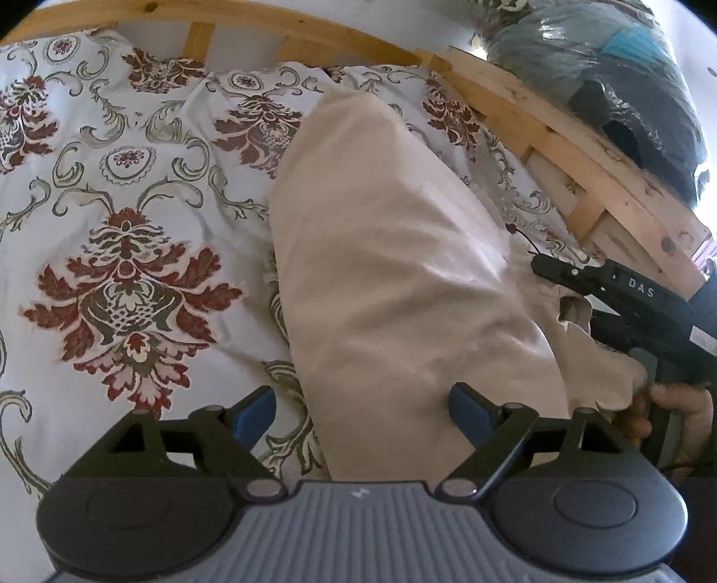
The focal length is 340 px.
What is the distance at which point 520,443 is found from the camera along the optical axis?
74 millimetres

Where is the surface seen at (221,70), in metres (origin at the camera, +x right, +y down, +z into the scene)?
(-0.260, -0.444, 0.454)

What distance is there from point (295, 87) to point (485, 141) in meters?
0.37

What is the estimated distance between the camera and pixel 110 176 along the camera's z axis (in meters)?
0.23

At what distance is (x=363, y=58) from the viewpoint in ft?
1.83

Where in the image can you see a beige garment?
[395,269]

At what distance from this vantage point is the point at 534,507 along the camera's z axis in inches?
1.91

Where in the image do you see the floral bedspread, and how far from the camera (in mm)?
(126,251), 209 mm

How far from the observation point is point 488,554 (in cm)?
4.0

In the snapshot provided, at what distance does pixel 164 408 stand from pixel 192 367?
32 mm

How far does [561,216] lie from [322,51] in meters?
0.56

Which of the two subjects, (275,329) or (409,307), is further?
(275,329)

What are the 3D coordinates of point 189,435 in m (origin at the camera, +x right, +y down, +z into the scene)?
(-0.047, 0.034, 0.078)

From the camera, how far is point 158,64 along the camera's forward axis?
1.160ft

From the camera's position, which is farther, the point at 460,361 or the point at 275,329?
the point at 275,329

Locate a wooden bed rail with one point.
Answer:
[560, 148]

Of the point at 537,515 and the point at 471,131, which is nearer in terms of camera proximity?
the point at 537,515

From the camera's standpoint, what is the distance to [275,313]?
0.746 ft

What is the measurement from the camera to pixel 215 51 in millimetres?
422

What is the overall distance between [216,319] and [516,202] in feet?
1.67
